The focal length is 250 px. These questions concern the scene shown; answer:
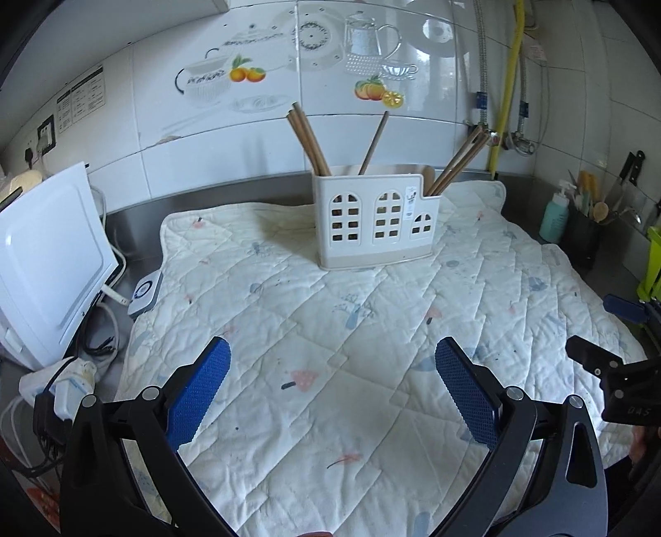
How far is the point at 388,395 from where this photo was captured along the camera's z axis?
0.214 metres

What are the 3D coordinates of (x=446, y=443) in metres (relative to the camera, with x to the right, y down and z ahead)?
(0.098, 0.152, 0.165)

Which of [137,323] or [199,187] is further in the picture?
[199,187]

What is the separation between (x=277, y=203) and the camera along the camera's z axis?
0.461m

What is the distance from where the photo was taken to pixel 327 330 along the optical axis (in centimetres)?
28.5

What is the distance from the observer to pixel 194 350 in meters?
0.254

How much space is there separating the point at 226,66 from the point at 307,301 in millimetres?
428

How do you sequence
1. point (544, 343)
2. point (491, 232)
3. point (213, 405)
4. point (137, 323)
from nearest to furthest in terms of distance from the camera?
point (213, 405) → point (544, 343) → point (137, 323) → point (491, 232)

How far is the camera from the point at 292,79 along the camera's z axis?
14.08 inches

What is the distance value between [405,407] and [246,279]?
28.0 cm

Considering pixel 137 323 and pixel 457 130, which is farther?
pixel 457 130

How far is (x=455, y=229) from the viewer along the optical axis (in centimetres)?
49.0

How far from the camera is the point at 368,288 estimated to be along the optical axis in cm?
34.5

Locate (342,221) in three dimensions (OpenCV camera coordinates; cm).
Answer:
(1.3, -6.3, 34.4)

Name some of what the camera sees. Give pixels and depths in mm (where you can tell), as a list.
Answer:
- white plastic utensil holder (374, 219): 348 mm
- quilted white mat (351, 331): 283 mm
- white appliance (46, 256)

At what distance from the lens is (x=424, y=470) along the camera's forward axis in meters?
0.147

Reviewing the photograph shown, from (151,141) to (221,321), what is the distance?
38.1cm

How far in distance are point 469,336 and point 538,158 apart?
0.641 meters
